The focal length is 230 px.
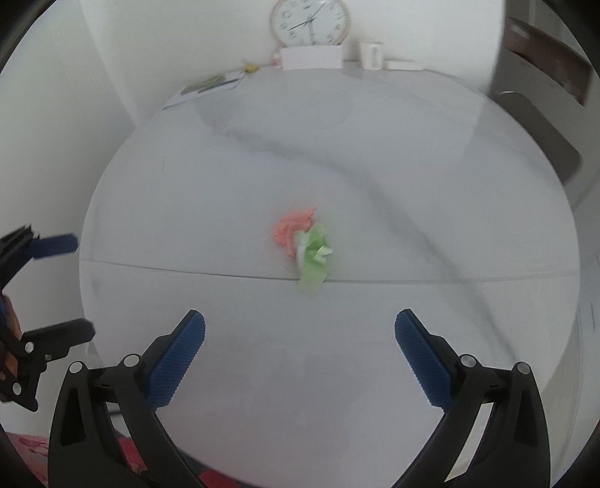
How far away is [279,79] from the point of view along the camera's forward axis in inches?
20.37

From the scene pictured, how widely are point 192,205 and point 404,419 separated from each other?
374 millimetres

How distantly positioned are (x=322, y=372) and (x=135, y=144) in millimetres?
633

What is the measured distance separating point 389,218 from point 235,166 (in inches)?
9.35

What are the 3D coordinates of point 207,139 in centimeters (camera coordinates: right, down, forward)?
(-18.0, -20.4, 38.3)

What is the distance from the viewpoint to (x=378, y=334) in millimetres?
207

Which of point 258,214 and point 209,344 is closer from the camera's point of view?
point 209,344

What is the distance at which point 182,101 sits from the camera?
528 millimetres

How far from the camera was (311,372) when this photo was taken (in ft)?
0.643

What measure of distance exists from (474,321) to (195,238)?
0.355m

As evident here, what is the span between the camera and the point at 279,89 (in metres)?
0.476

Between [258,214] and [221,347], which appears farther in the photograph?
[258,214]

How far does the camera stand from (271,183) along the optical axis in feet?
1.014

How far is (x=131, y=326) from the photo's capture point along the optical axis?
0.743ft

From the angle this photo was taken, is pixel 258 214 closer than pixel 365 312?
No

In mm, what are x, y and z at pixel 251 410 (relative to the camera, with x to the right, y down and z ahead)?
(-48, 161, 179)

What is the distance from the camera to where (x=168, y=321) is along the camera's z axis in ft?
0.749
